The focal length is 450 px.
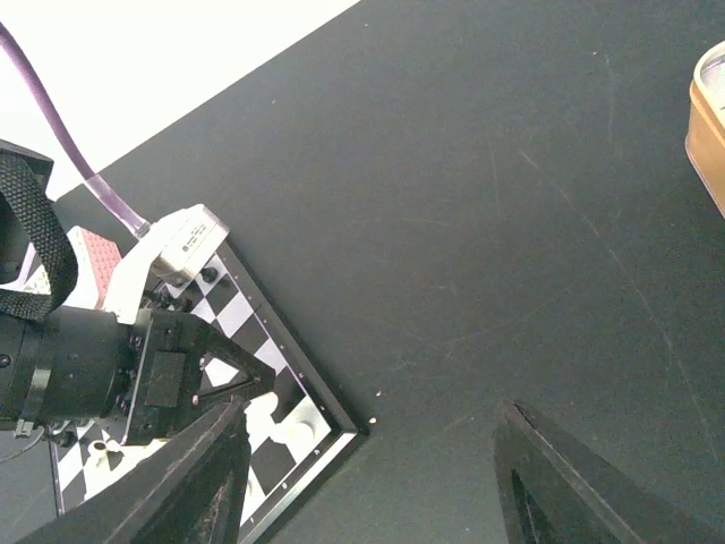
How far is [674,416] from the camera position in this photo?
0.696 feet

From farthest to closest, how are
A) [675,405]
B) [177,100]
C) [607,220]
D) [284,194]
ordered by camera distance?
[177,100]
[284,194]
[607,220]
[675,405]

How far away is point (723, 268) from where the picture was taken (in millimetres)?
226

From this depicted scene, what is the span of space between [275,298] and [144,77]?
0.453 meters

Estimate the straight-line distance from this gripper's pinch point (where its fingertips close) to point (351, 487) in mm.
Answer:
212

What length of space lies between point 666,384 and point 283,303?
0.271 m

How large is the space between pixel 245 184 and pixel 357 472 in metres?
0.326

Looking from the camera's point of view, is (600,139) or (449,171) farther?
(449,171)

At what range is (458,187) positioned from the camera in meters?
0.335

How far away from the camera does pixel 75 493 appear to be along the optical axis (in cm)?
39.2

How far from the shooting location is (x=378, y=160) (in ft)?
1.285

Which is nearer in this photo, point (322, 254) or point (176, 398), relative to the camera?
point (176, 398)

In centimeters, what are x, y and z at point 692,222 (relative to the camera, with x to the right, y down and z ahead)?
(18.5, -2.8, 24.2)

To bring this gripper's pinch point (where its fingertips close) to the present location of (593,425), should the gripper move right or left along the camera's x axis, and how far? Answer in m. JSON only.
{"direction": "right", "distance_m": 0.119}

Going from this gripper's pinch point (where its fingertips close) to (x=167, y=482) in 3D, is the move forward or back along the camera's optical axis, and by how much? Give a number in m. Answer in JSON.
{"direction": "back", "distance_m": 0.035}

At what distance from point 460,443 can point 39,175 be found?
0.830ft

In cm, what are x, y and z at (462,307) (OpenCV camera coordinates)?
(6.9, 2.3, 29.2)

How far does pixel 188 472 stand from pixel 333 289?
29.1cm

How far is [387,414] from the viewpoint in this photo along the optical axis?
289 millimetres

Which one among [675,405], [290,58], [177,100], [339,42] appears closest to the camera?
[675,405]

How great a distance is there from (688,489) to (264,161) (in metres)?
0.439

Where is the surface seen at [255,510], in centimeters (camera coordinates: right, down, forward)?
(-6.8, 15.7, 29.0)

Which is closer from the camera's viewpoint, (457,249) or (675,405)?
(675,405)

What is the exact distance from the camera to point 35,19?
0.549 meters

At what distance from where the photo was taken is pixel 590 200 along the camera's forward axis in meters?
0.278

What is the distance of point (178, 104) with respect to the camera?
672mm

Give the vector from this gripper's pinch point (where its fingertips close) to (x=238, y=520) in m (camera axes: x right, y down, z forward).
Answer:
(-0.028, 0.018, -0.004)
